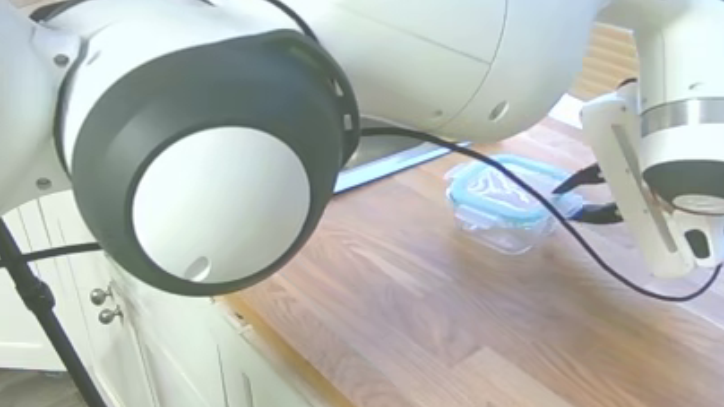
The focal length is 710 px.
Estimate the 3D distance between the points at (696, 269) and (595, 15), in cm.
36.1
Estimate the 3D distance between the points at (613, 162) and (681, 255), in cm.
11.1
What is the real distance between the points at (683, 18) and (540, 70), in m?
0.221
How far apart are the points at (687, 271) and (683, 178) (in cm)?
20.2
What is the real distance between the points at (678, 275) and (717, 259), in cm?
5.4
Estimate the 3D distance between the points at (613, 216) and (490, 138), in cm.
42.0
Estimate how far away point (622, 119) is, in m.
0.680
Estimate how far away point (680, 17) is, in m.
0.513
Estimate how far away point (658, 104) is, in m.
0.524
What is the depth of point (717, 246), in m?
0.641
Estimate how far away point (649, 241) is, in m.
0.712
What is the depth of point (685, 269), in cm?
67.9
